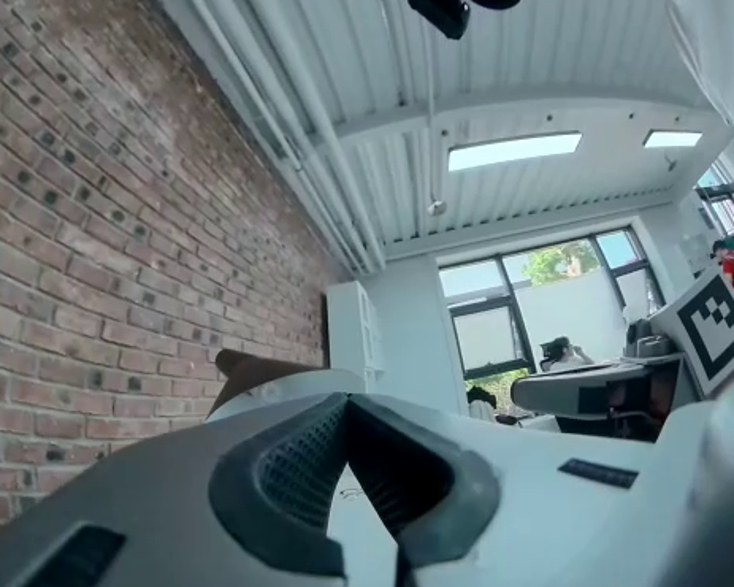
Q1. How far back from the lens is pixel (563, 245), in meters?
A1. Approximately 3.107 meters.

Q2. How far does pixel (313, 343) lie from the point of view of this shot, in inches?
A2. Approximately 62.8 inches.

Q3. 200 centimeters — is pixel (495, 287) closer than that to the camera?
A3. No.

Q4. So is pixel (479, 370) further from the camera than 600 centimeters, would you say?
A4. No.

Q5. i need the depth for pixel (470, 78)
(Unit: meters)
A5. Approximately 1.287 meters.

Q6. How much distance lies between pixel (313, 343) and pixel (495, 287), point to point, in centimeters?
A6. Approximately 271.2 centimeters.

